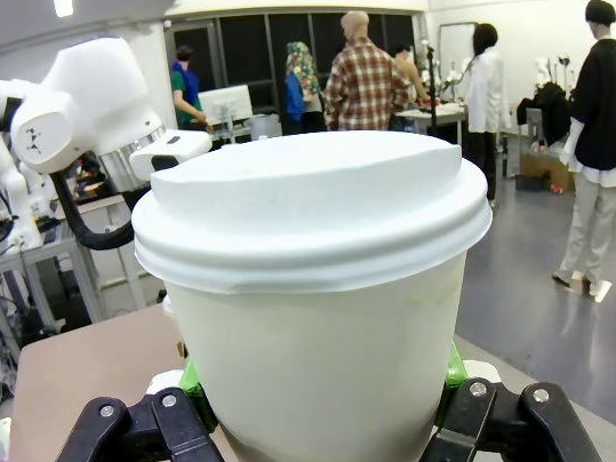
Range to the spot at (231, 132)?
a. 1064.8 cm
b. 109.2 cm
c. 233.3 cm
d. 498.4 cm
d

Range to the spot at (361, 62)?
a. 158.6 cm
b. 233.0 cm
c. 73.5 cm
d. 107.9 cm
b

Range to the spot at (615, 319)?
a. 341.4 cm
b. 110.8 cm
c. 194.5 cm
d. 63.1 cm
c

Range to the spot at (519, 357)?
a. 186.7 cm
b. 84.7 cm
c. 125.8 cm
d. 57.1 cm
a

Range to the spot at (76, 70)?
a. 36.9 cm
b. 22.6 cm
a

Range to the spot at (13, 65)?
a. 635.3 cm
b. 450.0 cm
b

